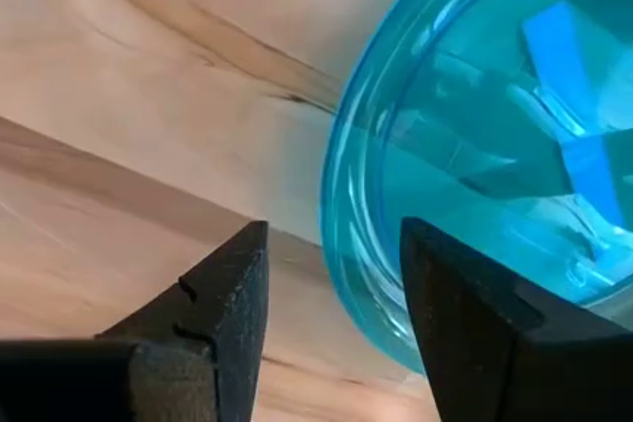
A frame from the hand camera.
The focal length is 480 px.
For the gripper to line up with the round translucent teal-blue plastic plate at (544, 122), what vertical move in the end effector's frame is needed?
1.4 cm up
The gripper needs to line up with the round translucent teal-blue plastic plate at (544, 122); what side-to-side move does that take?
6.6 cm right
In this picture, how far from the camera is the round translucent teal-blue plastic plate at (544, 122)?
14.5 cm
